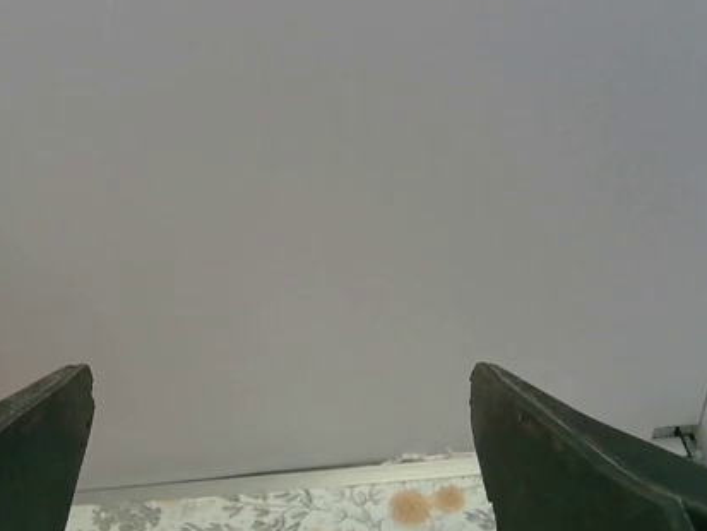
**Camera-to-pixel [665, 23] range? Tell me briefly.**
The camera is 17.1 inches from pixel [665, 23].

**Camera-to-pixel [557, 350] range? Tell me briefly.**
The camera is 24.2 inches from pixel [557, 350].

**Camera-to-pixel [250, 442] range? Tell me briefly.**
The camera is 26.9 inches from pixel [250, 442].

**Camera-to-pixel [529, 437] range? Tell me briefly.**
The camera is 4.5 inches from pixel [529, 437].

**Camera-to-pixel [454, 310] range? Tell me briefly.**
The camera is 22.7 inches from pixel [454, 310].

**Camera-to-pixel [206, 425] range? Tell me briefly.**
The camera is 26.0 inches from pixel [206, 425].

**What is the direct line distance between pixel [206, 425] and pixel [665, 23]? Tell me briefly.**
They're about 20.1 inches apart.

**Can you tell how far pixel [603, 52] is from the camera? Tell me briefly.**
Approximately 17.4 inches.

